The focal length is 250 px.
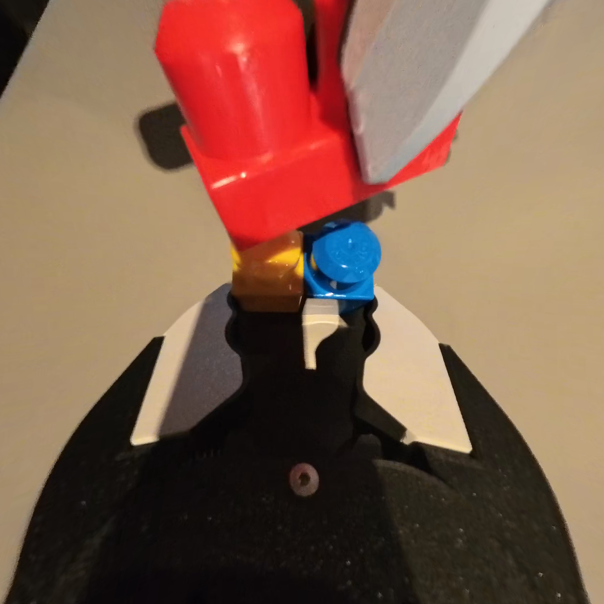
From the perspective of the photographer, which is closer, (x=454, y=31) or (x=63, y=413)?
(x=454, y=31)

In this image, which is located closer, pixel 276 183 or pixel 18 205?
pixel 276 183

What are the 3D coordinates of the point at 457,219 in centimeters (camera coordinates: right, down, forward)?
(10.4, -5.5, 16.9)

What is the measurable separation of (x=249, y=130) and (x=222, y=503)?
67 mm

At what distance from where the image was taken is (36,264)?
0.141 m

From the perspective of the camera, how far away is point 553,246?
6.66 inches

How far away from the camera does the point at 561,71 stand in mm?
208

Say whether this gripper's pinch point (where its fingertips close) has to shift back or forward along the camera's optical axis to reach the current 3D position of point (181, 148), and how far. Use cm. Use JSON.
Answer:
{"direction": "forward", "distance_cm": 2.3}

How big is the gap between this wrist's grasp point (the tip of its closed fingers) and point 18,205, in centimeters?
17.2

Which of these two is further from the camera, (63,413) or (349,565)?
(63,413)

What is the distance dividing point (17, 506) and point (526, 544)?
0.624 ft

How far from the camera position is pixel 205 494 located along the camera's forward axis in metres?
0.046

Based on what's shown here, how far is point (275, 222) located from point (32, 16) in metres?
0.281

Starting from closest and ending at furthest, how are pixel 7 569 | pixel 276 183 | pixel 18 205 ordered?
pixel 276 183 < pixel 7 569 < pixel 18 205

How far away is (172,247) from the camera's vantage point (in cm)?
15.0

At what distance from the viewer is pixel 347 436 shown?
13.3 centimetres

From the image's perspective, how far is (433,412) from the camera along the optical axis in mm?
65

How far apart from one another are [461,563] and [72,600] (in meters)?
0.057

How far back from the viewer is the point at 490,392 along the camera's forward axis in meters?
0.144

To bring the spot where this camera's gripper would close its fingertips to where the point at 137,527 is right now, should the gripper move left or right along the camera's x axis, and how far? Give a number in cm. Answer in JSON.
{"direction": "left", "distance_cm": 2.7}

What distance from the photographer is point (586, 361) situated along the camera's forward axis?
152 mm

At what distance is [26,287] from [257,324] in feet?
0.415

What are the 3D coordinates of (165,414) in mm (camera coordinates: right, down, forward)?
(-34, 28, 64)

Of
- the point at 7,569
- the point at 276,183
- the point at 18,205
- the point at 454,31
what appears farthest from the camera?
the point at 18,205

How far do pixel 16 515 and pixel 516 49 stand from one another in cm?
44.4

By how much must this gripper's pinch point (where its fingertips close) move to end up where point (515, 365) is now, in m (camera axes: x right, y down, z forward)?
(0.125, 0.048, 0.006)

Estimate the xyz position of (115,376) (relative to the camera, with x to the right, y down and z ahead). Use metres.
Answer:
(-0.097, 0.039, 0.131)
